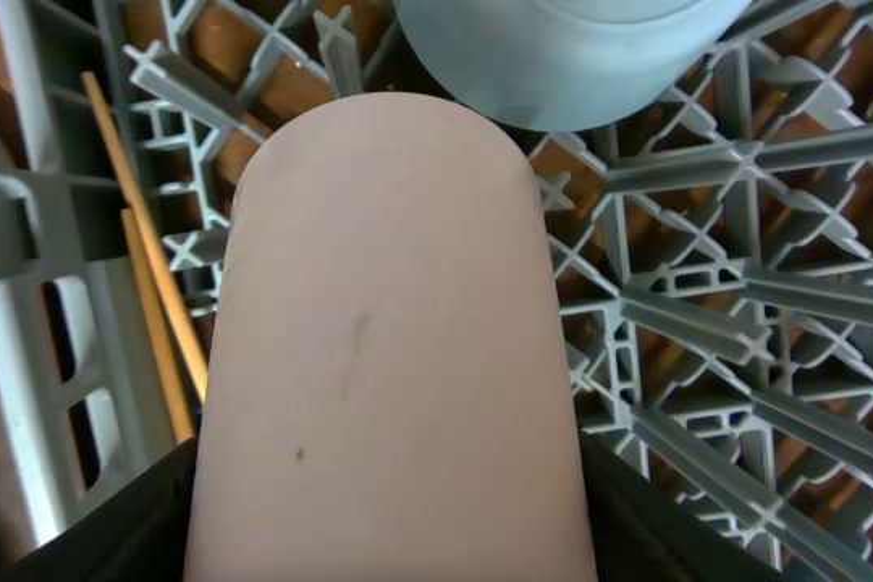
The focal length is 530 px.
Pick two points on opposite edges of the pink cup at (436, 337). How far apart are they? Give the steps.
Real size ≈ 5.6 cm
Endpoints: (214, 337), (561, 337)
Size in pixels = 561 - 214 = 347 px
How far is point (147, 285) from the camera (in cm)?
21.0
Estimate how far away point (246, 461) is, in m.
0.07
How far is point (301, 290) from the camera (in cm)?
7.6
